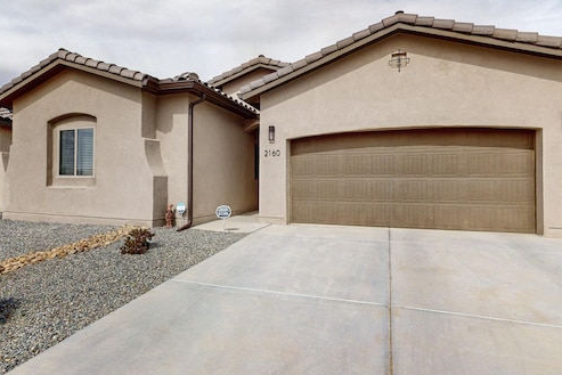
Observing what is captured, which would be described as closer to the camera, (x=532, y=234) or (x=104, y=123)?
(x=532, y=234)

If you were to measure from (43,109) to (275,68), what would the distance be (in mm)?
8167

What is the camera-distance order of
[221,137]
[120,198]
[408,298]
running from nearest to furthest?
1. [408,298]
2. [120,198]
3. [221,137]

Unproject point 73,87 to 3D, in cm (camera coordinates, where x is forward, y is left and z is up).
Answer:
(847, 600, 293)

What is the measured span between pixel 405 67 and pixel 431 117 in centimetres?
141

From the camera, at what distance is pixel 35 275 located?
4.36m

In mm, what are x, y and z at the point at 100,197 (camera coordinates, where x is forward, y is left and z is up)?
(8230, 5014, -265)

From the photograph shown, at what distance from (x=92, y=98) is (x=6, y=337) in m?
7.27

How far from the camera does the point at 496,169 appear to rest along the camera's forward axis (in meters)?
6.67

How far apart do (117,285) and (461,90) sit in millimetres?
7829

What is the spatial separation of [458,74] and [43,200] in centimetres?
1191

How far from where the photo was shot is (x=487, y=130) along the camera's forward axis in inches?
263

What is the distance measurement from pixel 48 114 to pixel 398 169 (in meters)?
10.2

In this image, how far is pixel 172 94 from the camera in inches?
318

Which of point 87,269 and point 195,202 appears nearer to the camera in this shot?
point 87,269

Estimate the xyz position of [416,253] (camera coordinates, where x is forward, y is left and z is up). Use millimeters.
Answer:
(5180, -2450, -1178)

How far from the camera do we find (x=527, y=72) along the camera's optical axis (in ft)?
20.5

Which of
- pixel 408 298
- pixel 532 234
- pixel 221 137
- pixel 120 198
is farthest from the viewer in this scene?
pixel 221 137

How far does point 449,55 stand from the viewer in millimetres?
6688

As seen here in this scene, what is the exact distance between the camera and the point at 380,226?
7496 mm

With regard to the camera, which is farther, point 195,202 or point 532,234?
point 195,202

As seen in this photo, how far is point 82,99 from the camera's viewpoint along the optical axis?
838cm

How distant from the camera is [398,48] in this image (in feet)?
23.1
